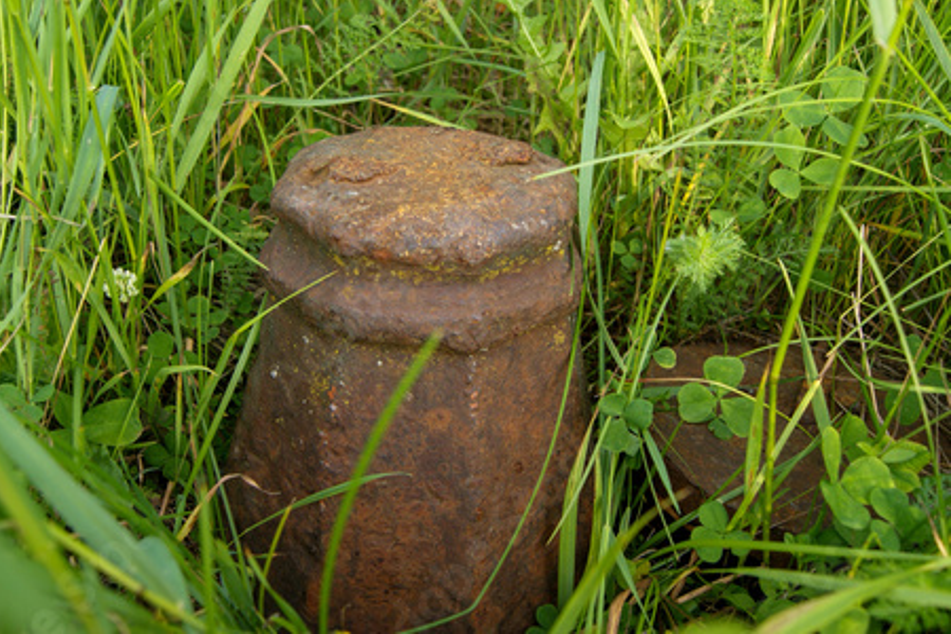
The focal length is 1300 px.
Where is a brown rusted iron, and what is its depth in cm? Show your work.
Pixel: (457, 411)
Edge pixels: (402, 626), (427, 132)
Size in the image = sqrt((427 - 402)^2 + (626 - 132)^2) = 495 px
True size: about 22.6 cm
Depth = focal length * true size / size in the image = 1300 * 22.6 / 495 = 59.4 cm
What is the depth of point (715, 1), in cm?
66.1
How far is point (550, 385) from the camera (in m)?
0.616
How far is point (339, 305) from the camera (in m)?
0.572
